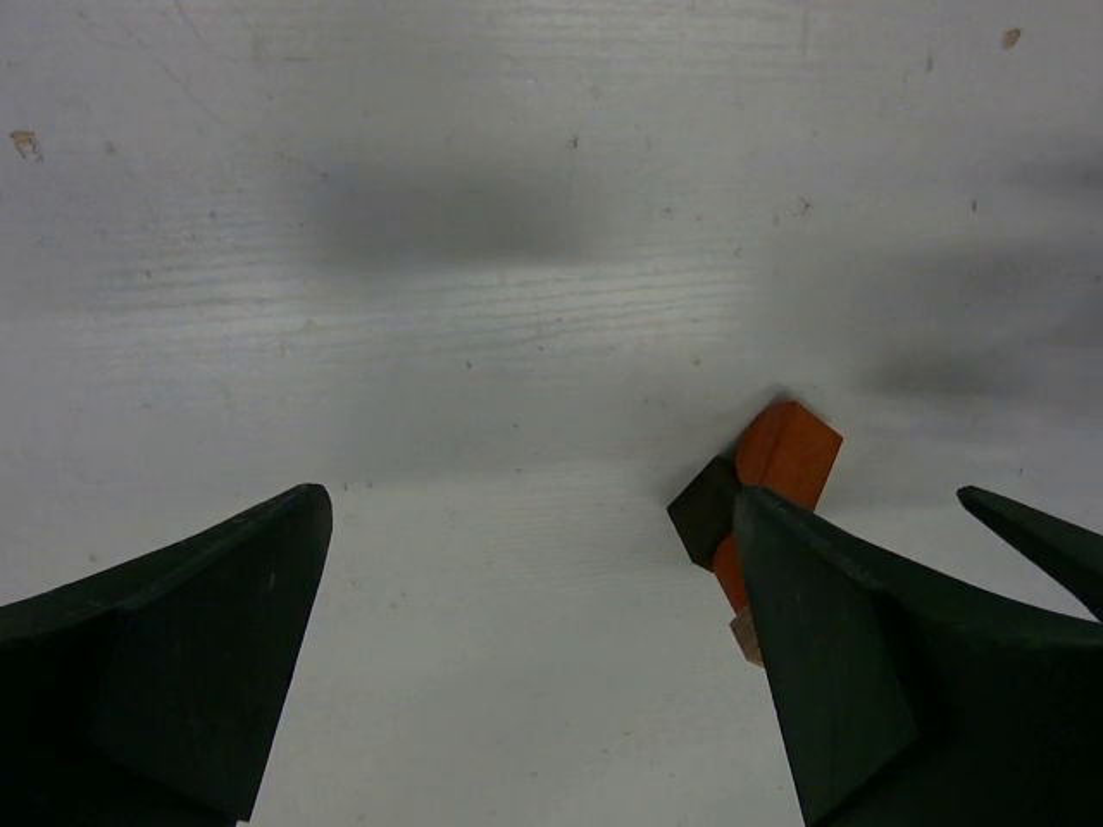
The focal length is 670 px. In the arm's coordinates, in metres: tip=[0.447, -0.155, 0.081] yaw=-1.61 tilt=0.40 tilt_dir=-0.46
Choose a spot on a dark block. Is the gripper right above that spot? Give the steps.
Dark block: at (704, 507)
Going straight down, the gripper lands at: (492, 384)
Gap right in the picture ≈ 0.073 m
Gap up in the picture ≈ -0.048 m
Picture right, in the arm's axes = (cos(yaw), sin(yaw)) = (cos(-1.61), sin(-1.61)) = (-0.039, -0.999)
Picture up, in the arm's axes = (-sin(yaw), cos(yaw)) = (0.999, -0.039)
Move = gap right * picture right + gap up * picture up = 0.073 * (-0.039, -0.999) + (-0.048) * (0.999, -0.039) = (-0.051, -0.071) m
Goal = tip + move = (0.447, -0.155) + (-0.051, -0.071) = (0.396, -0.226) m
Distance to move = sqrt((-0.051)^2 + (-0.071)^2) = 0.087 m
Lined up (within 0.02 m)? 0.087 >= 0.02, so no
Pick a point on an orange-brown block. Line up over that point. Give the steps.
Orange-brown block: at (786, 453)
Going straight down, the gripper lands at: (492, 384)
Gap right in the picture ≈ 0.099 m
Gap up in the picture ≈ -0.027 m
Picture right, in the arm's axes = (cos(yaw), sin(yaw)) = (cos(-1.61), sin(-1.61)) = (-0.039, -0.999)
Picture up, in the arm's axes = (-sin(yaw), cos(yaw)) = (0.999, -0.039)
Move = gap right * picture right + gap up * picture up = 0.099 * (-0.039, -0.999) + (-0.027) * (0.999, -0.039) = (-0.031, -0.098) m
Goal = tip + move = (0.447, -0.155) + (-0.031, -0.098) = (0.416, -0.253) m
Distance to move = sqrt((-0.031)^2 + (-0.098)^2) = 0.103 m
Lined up before the move (within 0.02 m)? 0.103 >= 0.02, so no
